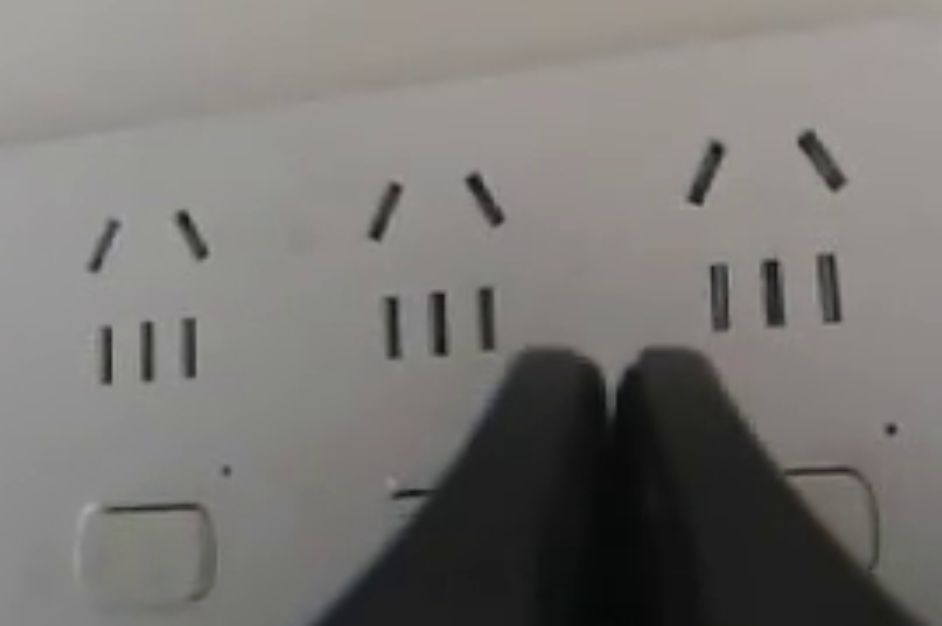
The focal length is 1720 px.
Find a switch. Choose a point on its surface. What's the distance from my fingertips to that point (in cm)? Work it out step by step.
Where the fingertips would meet: pixel (609, 565), depth ≈ 12.0 cm
Switch: pixel (148, 554), depth ≈ 21.7 cm
Forward = object depth − fingertip depth = 21.7 − 12.0 = 9.7 cm
Right of the fingertips ≈ -5.6 cm
Down from the fingertips ≈ 2.6 cm
Total distance = √(forward² + right² + down²) = √(9.7² + (-5.6)² + 2.6²) = 11.5 cm
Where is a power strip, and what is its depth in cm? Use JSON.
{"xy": [71, 407], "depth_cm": 22.5}
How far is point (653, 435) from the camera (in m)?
0.101
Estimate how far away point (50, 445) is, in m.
0.225
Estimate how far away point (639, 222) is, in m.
0.199
